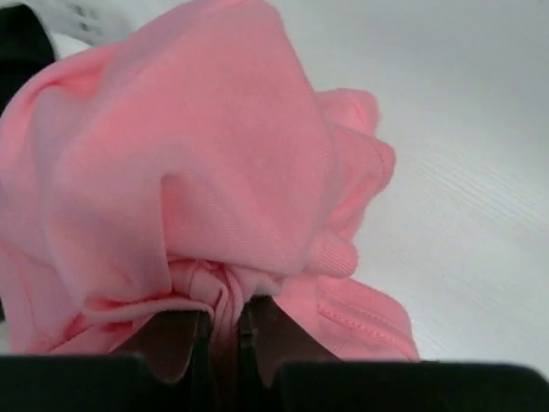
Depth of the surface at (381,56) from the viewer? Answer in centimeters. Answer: 40.5 cm.
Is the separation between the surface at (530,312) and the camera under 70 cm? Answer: Yep.
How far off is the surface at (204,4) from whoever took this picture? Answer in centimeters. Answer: 12.8 cm.
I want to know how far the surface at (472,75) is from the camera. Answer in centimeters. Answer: 40.2 cm.
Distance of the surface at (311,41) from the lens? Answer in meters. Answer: 0.407 m.
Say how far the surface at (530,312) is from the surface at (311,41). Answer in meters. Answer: 0.274 m.
